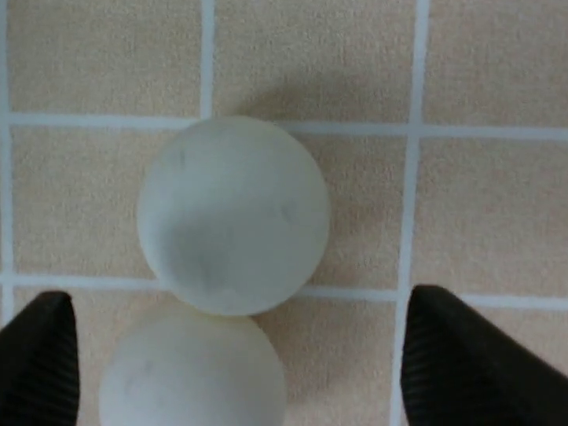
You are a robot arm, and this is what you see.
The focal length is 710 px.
(1) I'd like to know the width of the ball seen at (234, 208).
A. 6 centimetres B. 1 centimetre C. 4 centimetres D. 2 centimetres
Solution: C.
(2) What's the distance from my viewpoint to the ball seen at (234, 208)?
A. 22 centimetres B. 39 centimetres C. 13 centimetres
Solution: C.
